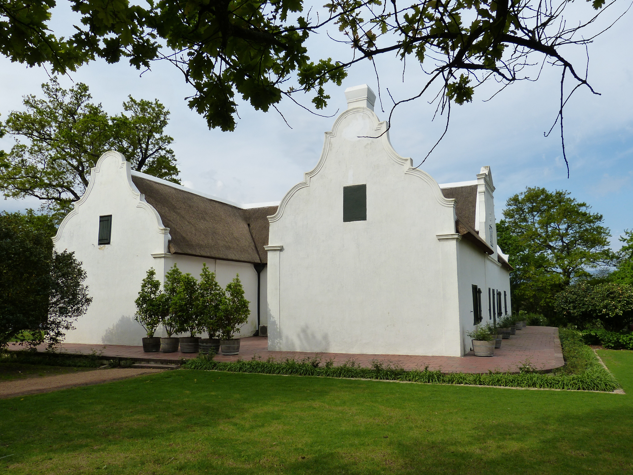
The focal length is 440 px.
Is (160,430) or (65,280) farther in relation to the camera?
(65,280)

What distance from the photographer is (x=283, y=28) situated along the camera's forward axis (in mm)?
3990

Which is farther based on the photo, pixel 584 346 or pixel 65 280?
pixel 584 346

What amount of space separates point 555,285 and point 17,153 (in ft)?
133

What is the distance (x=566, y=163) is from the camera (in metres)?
3.44

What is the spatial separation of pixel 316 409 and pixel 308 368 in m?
3.97

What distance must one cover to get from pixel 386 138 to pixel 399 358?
24.4ft

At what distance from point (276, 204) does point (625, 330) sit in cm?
1844

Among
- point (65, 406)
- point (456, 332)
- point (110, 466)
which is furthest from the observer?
point (456, 332)

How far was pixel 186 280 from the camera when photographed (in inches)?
603

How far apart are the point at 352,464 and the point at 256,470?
1115mm

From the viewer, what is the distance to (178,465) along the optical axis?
520cm

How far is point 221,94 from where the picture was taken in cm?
456

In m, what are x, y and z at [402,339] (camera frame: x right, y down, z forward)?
(2.82, 3.33, 14.61)

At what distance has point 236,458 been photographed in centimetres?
545

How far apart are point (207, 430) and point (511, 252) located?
40.2 metres

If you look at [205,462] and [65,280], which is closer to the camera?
[205,462]

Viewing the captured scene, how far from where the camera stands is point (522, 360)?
12.9m

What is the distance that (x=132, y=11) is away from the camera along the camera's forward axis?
425 centimetres

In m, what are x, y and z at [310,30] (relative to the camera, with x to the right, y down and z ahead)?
(-0.05, -1.86, 4.00)

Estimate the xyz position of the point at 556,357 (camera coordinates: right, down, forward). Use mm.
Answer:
(7318, 3641, 13547)

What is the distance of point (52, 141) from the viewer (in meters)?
27.5

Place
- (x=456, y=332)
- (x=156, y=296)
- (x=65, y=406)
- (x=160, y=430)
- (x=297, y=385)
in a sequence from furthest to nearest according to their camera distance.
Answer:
(x=156, y=296) > (x=456, y=332) > (x=297, y=385) > (x=65, y=406) > (x=160, y=430)
